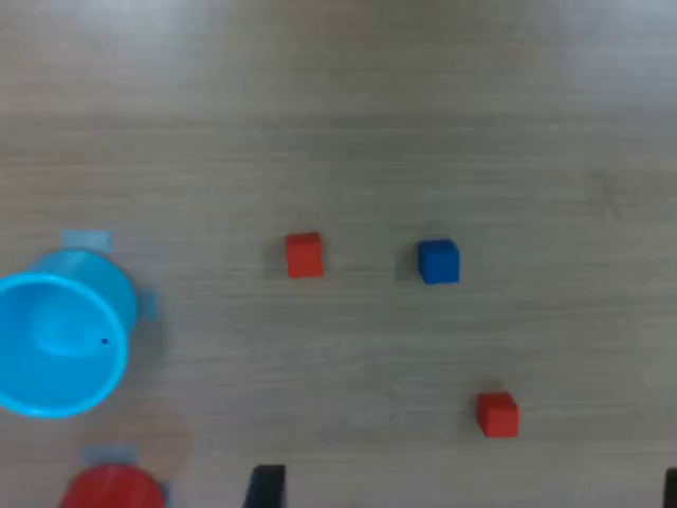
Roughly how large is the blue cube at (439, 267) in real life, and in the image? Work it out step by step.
Physical size ~ 3.4 cm
Opposite edges: (438, 239), (440, 283)
Size in pixels = sqrt((440 - 438)**2 + (283 - 239)**2) = 44 px
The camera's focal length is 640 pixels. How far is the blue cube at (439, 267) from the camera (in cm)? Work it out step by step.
Distance = focal length * physical size / size in pixels = 640 * 3.4 / 44 = 49.5 cm
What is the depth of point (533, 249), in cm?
49.4
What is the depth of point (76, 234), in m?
0.458
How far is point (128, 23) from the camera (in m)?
0.420
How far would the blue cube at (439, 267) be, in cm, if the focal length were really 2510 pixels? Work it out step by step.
Distance = focal length * physical size / size in pixels = 2510 * 3.4 / 44 = 194.0 cm
